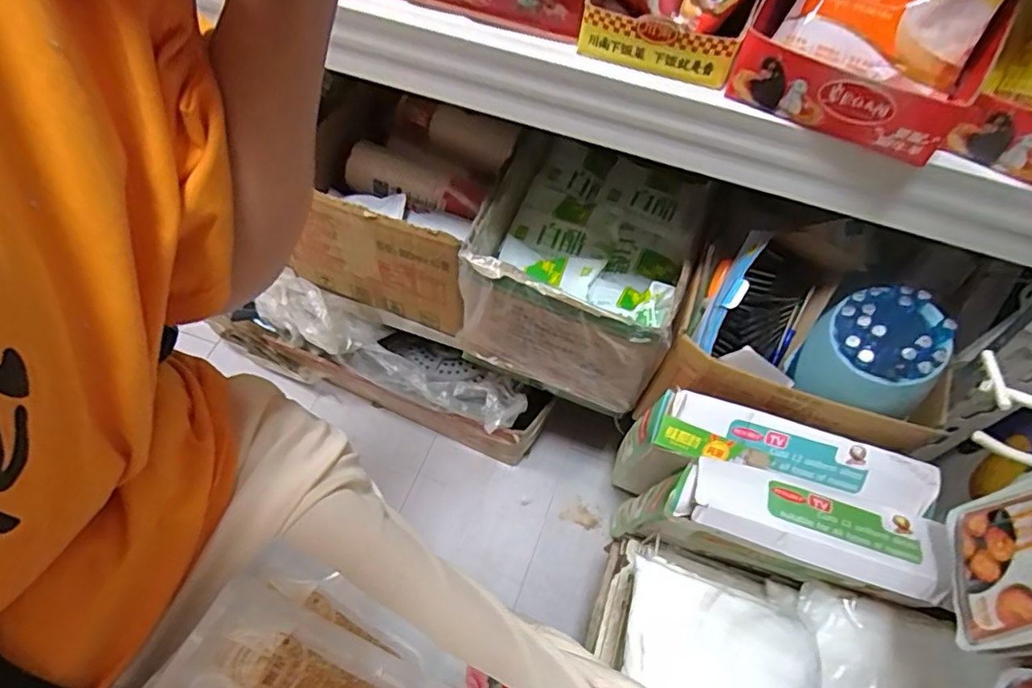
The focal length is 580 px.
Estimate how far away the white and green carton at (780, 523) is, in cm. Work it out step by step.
Opposite edges: (624, 501), (951, 581)
Physical span ≈ 33.1 cm
Span in pixels = sqrt((951 - 624)^2 + (581 - 501)^2) = 337 px
Distance from the camera = focal length * physical span / span in pixels = 580 * 33.1 / 337 = 57.0 cm
